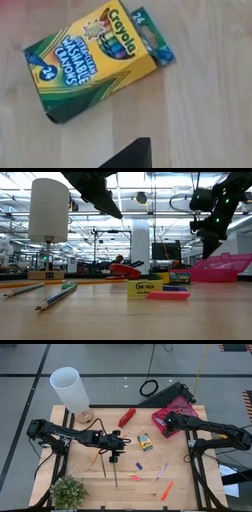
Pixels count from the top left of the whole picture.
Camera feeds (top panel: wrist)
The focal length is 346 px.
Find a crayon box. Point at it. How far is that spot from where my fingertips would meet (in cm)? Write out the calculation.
Where the fingertips would meet: at (210, 154), depth ≈ 11.0 cm
Crayon box: at (96, 59), depth ≈ 28.1 cm
Ahead = object depth − fingertip depth = 28.1 − 11.0 = 17.1 cm
Right of the fingertips ≈ -7.7 cm
Down from the fingertips ≈ -4.7 cm
Total distance = √(ahead² + right² + down²) = √(17.1² + (-7.7)² + (-4.7)²) = 19.3 cm
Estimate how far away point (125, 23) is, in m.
0.29
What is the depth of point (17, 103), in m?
0.31
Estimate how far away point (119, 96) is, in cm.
29.3
